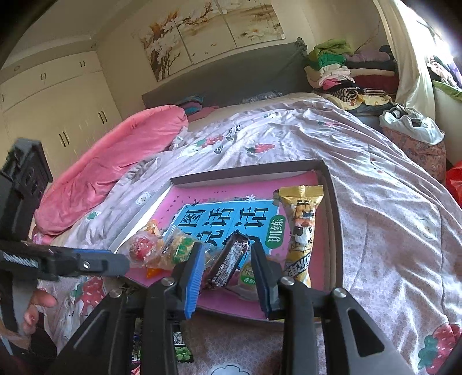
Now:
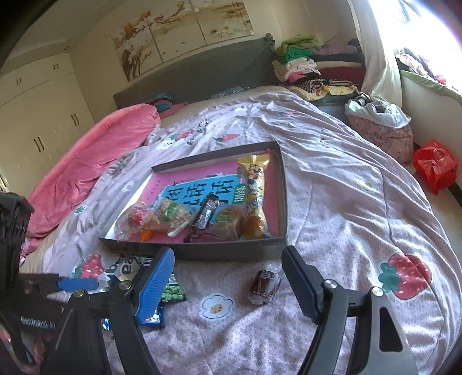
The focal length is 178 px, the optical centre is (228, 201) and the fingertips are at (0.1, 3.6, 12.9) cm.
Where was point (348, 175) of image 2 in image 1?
[407, 215]
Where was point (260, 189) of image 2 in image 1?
[310, 243]
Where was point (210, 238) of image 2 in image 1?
[231, 296]
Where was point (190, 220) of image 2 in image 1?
[208, 263]
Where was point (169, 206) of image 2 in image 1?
[181, 243]
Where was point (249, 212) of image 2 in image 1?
[292, 275]
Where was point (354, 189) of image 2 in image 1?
[414, 236]
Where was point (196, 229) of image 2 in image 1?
[214, 284]
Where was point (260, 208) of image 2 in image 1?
[306, 271]
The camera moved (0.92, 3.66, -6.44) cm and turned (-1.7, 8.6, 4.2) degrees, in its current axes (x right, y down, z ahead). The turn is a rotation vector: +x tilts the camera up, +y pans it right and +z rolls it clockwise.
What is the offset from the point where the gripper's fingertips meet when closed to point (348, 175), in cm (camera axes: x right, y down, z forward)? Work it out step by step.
Match in image 1: (407, 215)
Lens distortion: too large to triangulate
Depth by eye ≈ 22.2 cm
Right of the camera ≈ 18.0 cm
Down from the camera ≈ -4.0 cm
Offset = (right, down, depth) - fingertips = (18.0, -4.0, 22.2) - (0.1, 3.6, 12.9) = (17.9, -7.6, 9.3) cm
Between the fingers? no
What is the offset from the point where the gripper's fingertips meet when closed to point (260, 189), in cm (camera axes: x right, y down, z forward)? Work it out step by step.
Match in image 1: (310, 243)
Lens distortion: small
Corrected for the turn = (310, 243) rotated by (1.7, -8.6, -4.2) degrees = (282, 231)
Parallax in y = 231 - 189 = 42 px
Pixels from centre = 231 - 201 = 30 px
Depth = (focal length · move down - pixels from centre · move ahead) / parallax = (178 · 3.66 - 30 · (-6.44)) / 42 = (651.48 - (-193.2)) / 42 = 844.68 / 42 = 20.1 cm
Right of the camera = (x - centre x) · depth / focal length = (260 - 228) · 20.1 / 178 = 3.6 cm
Down from the camera = (y - centre y) · depth / focal length = (189 - 201) · 20.1 / 178 = -1.4 cm
Offset = (right, down, depth) - fingertips = (3.6, -1.4, 20.1) - (0.1, 3.6, 12.9) = (3.5, -5.0, 7.2) cm
Between the fingers? no
